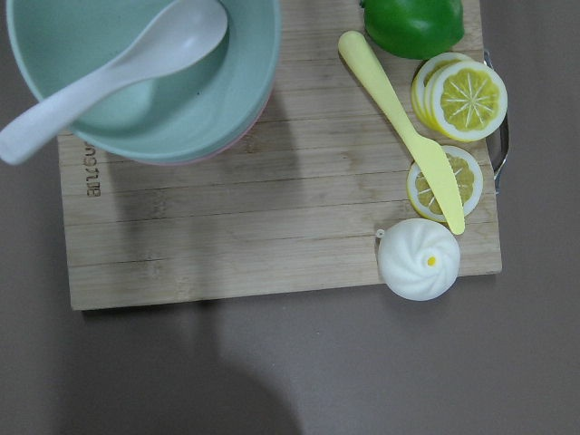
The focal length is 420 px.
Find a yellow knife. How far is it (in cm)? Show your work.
Location: (399, 127)
Edge pixels: (347, 32), (462, 214)
Apparent size = √((462 - 347)² + (214 - 32)²) = 215 px
Physical size ≈ 16.3 cm
Depth = focal length · physical size / apparent size = 420 · 16.3 / 215 = 31.8 cm
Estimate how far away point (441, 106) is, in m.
0.309
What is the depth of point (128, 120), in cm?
25.4
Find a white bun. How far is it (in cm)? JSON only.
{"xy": [419, 258], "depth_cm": 28.7}
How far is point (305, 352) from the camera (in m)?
0.333
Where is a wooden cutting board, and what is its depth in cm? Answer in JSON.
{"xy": [227, 236], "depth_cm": 31.8}
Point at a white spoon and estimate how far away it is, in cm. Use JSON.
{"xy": [110, 76], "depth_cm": 22.4}
